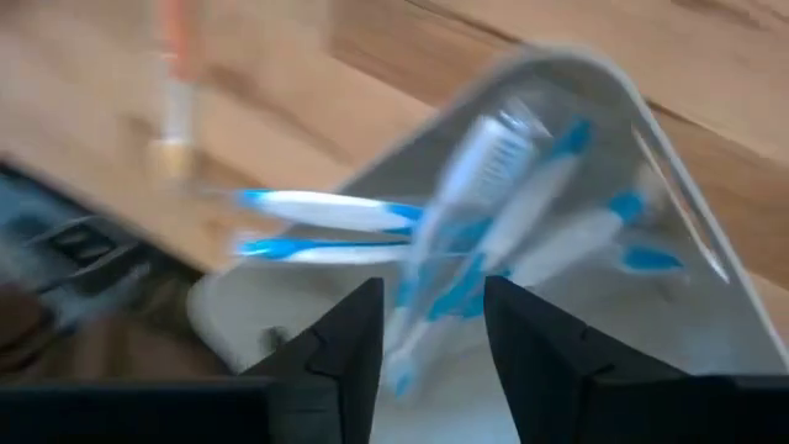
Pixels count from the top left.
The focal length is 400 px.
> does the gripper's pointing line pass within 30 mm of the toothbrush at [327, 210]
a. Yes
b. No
b. No
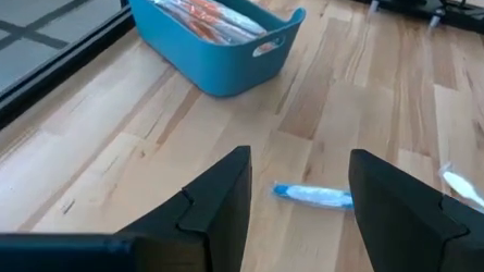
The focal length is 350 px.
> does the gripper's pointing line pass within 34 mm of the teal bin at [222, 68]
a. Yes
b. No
b. No
